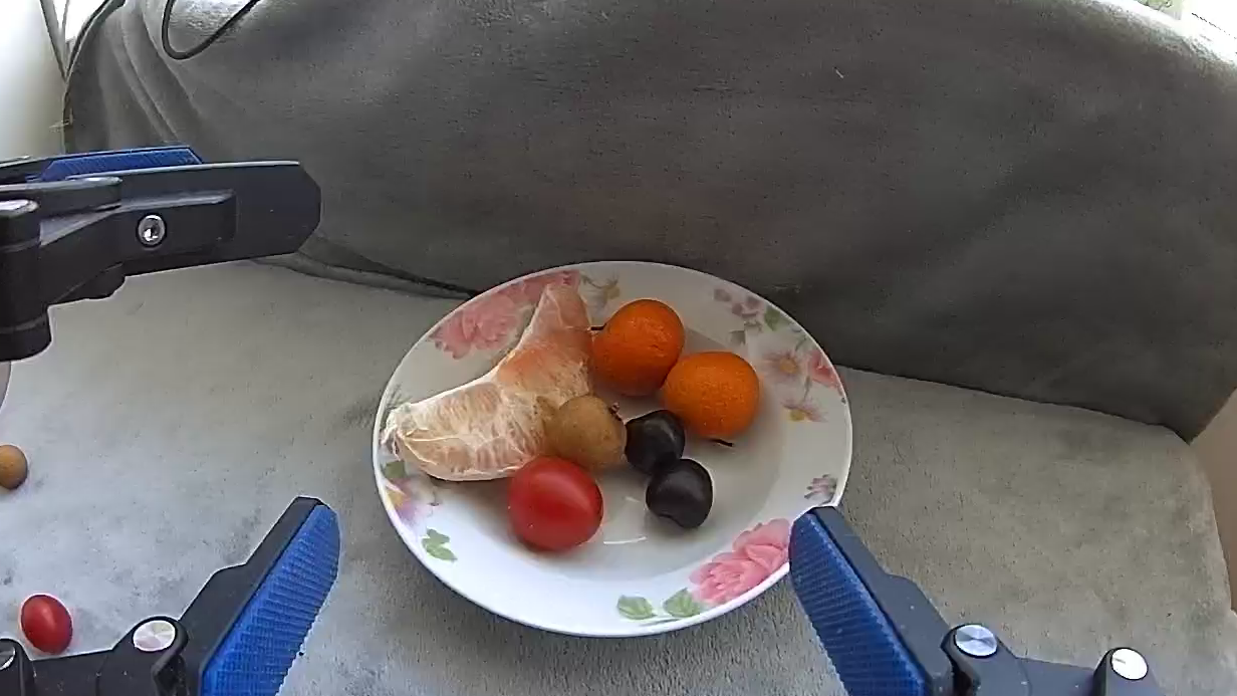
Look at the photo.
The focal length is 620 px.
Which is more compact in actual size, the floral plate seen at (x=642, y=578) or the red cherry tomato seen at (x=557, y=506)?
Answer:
the red cherry tomato
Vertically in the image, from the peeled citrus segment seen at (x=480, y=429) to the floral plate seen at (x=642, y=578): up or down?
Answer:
down
